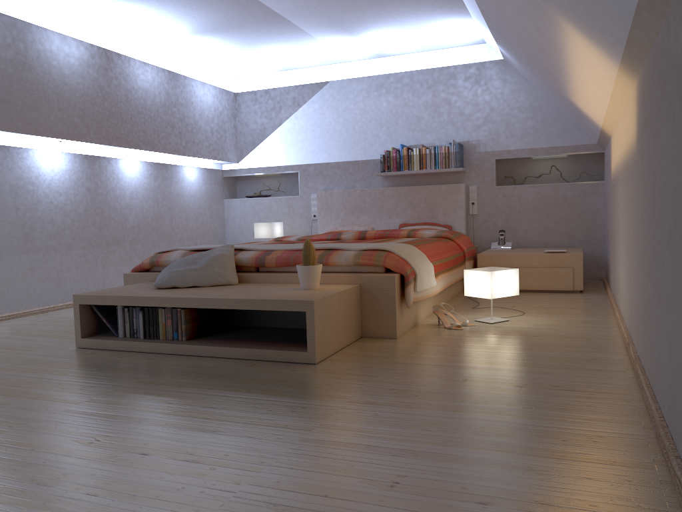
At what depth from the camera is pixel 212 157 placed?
658 centimetres

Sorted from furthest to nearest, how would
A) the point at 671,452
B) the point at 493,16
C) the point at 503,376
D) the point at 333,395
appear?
the point at 493,16 > the point at 503,376 > the point at 333,395 > the point at 671,452

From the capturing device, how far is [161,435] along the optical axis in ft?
6.33

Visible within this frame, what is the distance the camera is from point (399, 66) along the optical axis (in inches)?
247

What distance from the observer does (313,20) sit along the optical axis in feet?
16.6

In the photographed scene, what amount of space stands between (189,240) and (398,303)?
150 inches

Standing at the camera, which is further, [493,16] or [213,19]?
[213,19]

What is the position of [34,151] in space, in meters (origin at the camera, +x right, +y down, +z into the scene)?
(-2.43, -0.83, 4.68)

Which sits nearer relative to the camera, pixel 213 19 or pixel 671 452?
pixel 671 452

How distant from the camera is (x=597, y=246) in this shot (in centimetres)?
568

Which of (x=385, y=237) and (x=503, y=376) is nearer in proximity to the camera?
(x=503, y=376)

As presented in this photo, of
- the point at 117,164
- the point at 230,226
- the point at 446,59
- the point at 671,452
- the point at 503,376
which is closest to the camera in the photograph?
the point at 671,452

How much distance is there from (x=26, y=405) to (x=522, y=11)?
309 cm

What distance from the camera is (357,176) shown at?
6.53 m

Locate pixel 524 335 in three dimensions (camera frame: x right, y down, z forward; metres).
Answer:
(1.03, 0.44, 3.31)

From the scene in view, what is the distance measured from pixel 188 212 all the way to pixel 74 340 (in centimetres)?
312

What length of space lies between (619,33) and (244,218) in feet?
17.7

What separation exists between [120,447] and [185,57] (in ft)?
16.7

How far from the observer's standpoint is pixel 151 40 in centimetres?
547

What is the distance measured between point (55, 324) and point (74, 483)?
2.90 metres

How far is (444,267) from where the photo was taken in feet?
13.8

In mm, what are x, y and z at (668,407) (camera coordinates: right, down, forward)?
(951, 440, 1715)

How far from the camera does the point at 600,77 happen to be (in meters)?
3.08
